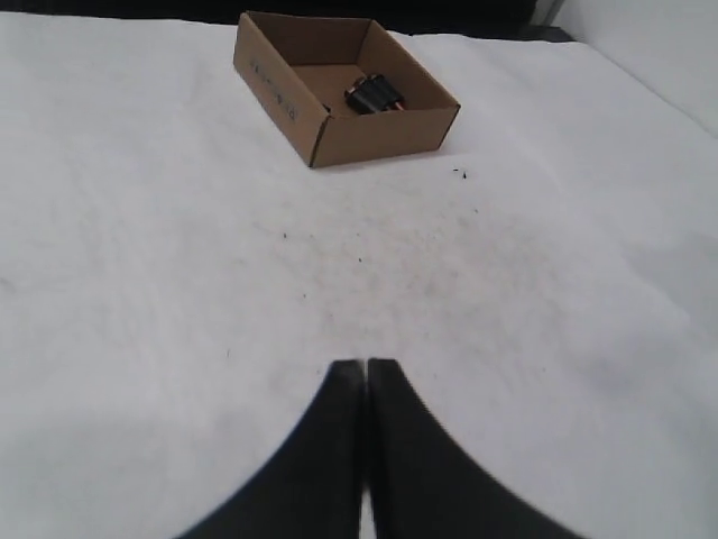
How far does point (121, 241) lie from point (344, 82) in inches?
11.99

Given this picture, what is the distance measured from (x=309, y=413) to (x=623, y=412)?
0.333 meters

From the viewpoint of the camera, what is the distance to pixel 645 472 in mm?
334

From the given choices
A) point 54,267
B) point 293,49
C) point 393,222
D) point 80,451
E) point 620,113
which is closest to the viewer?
point 80,451

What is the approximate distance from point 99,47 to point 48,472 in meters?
0.365

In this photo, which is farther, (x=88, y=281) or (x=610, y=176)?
(x=610, y=176)

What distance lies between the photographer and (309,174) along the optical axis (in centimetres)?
43.7

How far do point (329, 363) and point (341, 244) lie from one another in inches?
3.96

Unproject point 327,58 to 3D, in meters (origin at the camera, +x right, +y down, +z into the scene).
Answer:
(-0.033, -0.188, 0.561)

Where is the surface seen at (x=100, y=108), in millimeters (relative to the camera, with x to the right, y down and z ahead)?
(-194, -103, 418)

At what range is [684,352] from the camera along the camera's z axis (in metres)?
0.422

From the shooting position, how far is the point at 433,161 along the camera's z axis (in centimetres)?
50.8

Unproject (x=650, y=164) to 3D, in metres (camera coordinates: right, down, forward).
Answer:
(0.333, -0.093, 0.641)

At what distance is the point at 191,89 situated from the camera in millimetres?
472

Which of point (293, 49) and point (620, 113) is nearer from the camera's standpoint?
point (293, 49)

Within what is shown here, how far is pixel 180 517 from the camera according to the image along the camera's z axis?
9.53 inches

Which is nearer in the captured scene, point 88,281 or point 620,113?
point 88,281

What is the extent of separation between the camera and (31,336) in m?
0.279

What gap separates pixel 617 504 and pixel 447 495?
30.1 centimetres

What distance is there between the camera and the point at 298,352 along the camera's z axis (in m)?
0.320

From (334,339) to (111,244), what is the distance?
145 millimetres

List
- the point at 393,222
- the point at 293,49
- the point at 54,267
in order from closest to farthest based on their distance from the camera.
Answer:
the point at 54,267, the point at 393,222, the point at 293,49

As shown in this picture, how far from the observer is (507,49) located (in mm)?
770
